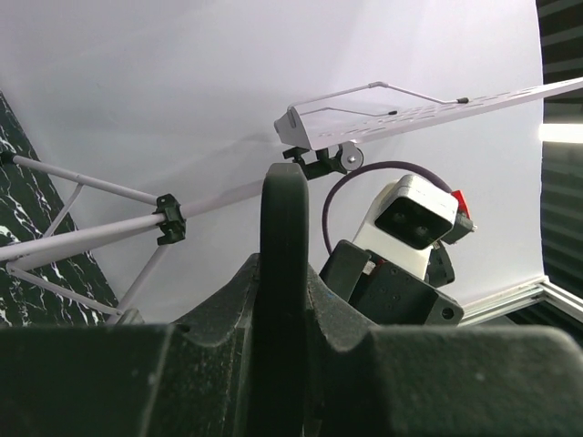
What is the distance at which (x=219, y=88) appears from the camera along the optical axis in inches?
26.06

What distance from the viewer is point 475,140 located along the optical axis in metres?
0.73

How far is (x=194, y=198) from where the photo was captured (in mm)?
727

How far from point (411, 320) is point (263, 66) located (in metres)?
0.56

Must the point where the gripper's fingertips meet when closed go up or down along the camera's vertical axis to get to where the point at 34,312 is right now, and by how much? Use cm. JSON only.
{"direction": "down", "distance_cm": 11.6}

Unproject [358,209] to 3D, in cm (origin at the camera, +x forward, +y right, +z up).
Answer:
(75.8, 15.6, 2.4)

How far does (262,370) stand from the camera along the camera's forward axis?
9.3cm

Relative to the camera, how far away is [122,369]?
0.103 feet

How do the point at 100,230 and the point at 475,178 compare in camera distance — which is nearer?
the point at 100,230

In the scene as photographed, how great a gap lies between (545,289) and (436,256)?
72.5 centimetres

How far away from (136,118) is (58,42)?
17.7 centimetres

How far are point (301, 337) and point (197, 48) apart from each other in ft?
2.18

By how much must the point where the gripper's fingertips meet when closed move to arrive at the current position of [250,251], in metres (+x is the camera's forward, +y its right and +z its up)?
(0.623, -0.071, -0.047)

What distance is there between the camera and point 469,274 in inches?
33.07

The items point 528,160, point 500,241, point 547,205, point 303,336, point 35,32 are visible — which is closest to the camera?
point 303,336

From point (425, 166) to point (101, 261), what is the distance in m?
0.70

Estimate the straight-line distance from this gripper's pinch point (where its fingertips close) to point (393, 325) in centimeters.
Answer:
12.1

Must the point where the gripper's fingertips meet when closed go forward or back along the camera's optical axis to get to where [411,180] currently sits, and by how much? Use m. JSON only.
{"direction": "forward", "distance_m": 0.088}

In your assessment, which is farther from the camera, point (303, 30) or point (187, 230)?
point (187, 230)

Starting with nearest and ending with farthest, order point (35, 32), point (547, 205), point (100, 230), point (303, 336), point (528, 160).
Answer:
point (303, 336), point (100, 230), point (35, 32), point (528, 160), point (547, 205)

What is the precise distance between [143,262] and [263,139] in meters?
0.36

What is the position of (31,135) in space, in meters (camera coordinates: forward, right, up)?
(0.656, -0.472, 0.161)

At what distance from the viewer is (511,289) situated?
85.9 centimetres

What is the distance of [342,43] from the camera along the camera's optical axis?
0.65 metres

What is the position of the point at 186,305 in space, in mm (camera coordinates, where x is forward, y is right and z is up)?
(807, -223, -190)

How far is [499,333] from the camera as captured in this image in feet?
0.11
